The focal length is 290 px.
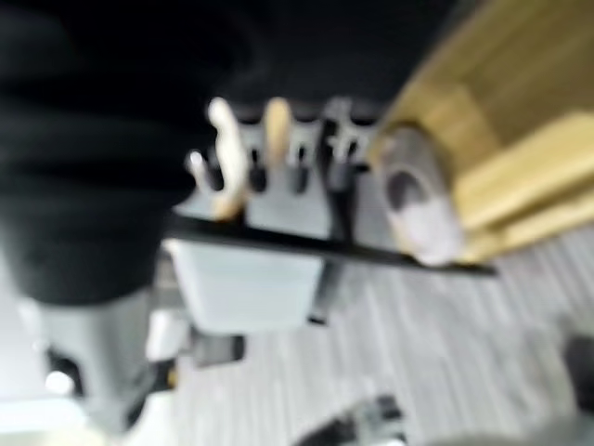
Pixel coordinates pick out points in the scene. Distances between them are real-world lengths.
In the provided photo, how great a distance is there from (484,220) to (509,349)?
12.87 inches

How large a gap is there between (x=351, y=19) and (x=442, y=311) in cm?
80.2

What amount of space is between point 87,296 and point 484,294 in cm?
76.3

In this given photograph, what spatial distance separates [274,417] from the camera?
150.0 centimetres

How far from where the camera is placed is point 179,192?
8.5cm

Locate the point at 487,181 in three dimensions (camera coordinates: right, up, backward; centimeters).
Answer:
(31.5, 8.5, -45.3)

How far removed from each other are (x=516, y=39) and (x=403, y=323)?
68.6cm

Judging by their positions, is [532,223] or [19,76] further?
[532,223]

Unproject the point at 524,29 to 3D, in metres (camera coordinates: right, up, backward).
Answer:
(0.370, 0.318, -0.442)

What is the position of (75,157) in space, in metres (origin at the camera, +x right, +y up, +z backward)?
(-0.048, 0.018, -0.068)

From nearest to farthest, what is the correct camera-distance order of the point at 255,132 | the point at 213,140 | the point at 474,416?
1. the point at 213,140
2. the point at 255,132
3. the point at 474,416

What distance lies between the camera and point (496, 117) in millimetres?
475

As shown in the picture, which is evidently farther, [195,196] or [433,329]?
[433,329]

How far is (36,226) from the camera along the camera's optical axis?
7.9cm

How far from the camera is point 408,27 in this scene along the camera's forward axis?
85 millimetres

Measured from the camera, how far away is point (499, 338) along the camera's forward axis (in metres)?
0.61

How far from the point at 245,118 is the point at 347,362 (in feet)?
3.47

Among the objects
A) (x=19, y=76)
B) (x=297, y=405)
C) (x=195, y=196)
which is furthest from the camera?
(x=297, y=405)

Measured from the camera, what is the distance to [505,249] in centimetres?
54.5

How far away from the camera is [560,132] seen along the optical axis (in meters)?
0.39

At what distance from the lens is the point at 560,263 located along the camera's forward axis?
1.766 ft

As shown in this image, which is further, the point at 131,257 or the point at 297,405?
the point at 297,405

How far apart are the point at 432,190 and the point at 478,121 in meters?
0.15
